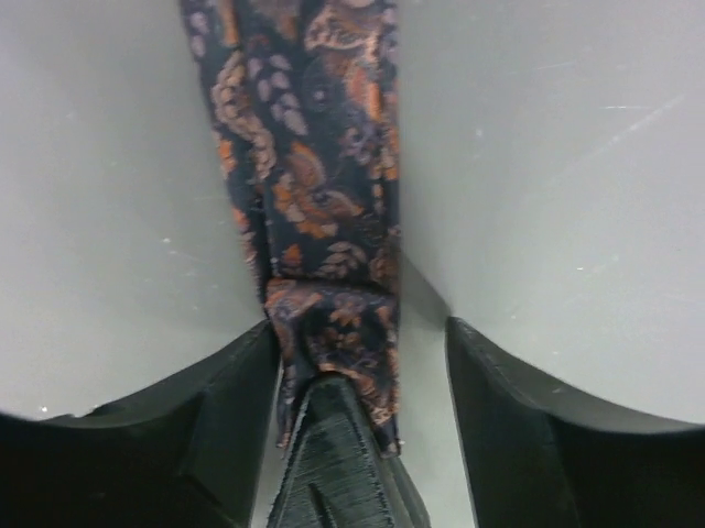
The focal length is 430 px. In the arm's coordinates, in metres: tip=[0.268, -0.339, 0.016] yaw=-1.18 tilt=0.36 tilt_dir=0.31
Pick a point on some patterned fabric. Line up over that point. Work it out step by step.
Patterned fabric: at (300, 72)
Going straight down, the gripper lands at: (360, 320)
Gap right in the picture ≈ -0.014 m
Gap up in the picture ≈ 0.081 m
Picture right, in the arm's axes = (cos(yaw), sin(yaw)) = (cos(-1.18), sin(-1.18)) = (0.381, -0.925)
Picture up, in the arm's axes = (-sin(yaw), cos(yaw)) = (0.925, 0.381)
Move = gap right × picture right + gap up × picture up = -0.014 × (0.381, -0.925) + 0.081 × (0.925, 0.381) = (0.070, 0.044) m
Goal = tip + move = (0.268, -0.339) + (0.070, 0.044) = (0.338, -0.295) m
Length of the move = √(0.070² + 0.044²) = 0.083 m
Lined up before the move (within 0.02 m)? 0.083 ≥ 0.02, so no
